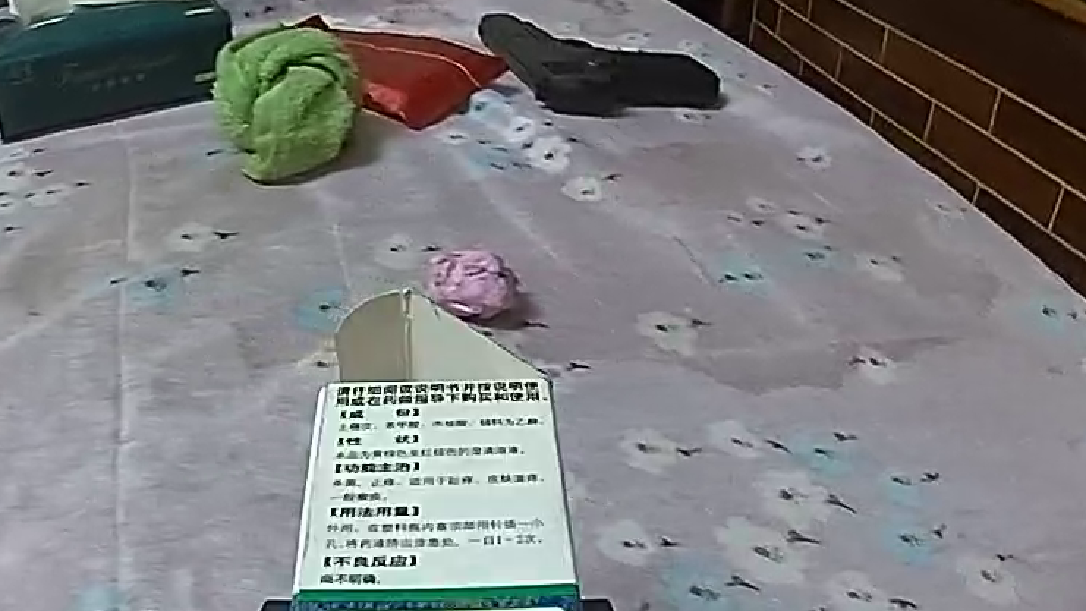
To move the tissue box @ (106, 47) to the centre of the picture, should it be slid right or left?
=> Right
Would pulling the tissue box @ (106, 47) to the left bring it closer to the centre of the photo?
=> No
